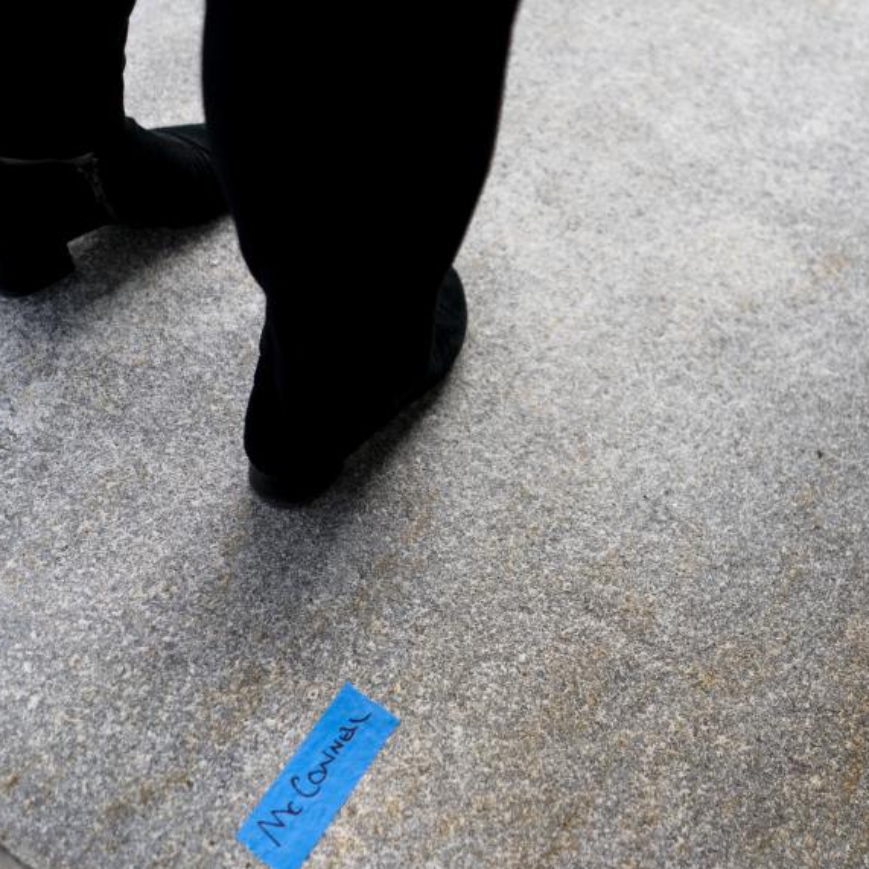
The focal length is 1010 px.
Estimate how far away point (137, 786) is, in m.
0.689
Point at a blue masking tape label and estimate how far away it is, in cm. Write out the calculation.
Location: (317, 781)
Edge pixels: (262, 862), (372, 700)
Size in pixels = √((372 − 262)² + (862 − 700)²) = 196 px
Physical size ≈ 13.5 cm
Distance = focal length × physical size / size in pixels = 1010 × 13.5 / 196 = 69.6 cm
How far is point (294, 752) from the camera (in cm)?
71.1
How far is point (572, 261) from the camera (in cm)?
96.7
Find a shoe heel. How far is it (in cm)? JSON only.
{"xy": [25, 270], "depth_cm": 84.2}
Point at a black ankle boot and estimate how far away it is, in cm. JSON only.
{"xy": [82, 201], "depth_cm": 83.6}
